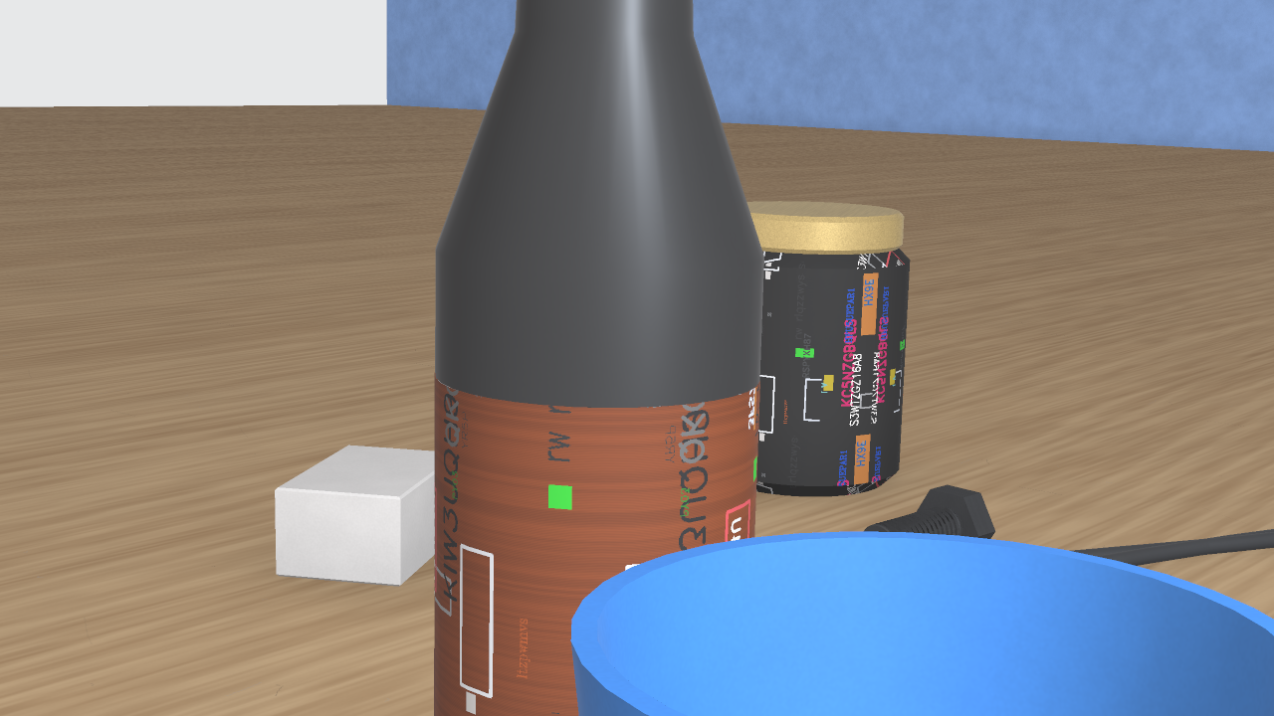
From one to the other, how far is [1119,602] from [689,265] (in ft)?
0.31

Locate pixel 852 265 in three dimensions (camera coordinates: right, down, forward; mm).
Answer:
(85, -37, 654)

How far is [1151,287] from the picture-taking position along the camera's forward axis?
1.35 metres

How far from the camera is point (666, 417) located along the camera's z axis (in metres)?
0.28

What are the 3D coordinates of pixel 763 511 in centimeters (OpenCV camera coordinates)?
(5.0, 6.0, 65.0)

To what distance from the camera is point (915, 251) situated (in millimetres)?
1586

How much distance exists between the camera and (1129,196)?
2.35m

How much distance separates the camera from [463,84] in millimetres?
5621

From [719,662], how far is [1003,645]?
40 millimetres

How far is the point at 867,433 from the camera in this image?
0.67m

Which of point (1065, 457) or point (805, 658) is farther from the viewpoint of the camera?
point (1065, 457)

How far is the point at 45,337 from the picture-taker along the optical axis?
100.2 cm

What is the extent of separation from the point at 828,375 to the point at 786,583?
0.44 meters

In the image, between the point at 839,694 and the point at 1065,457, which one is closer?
the point at 839,694

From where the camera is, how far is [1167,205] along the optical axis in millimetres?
2207

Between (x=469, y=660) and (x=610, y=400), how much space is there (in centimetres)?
5.6

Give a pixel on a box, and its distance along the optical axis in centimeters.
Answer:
(357,517), 54.5 centimeters

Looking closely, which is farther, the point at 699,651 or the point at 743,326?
the point at 743,326
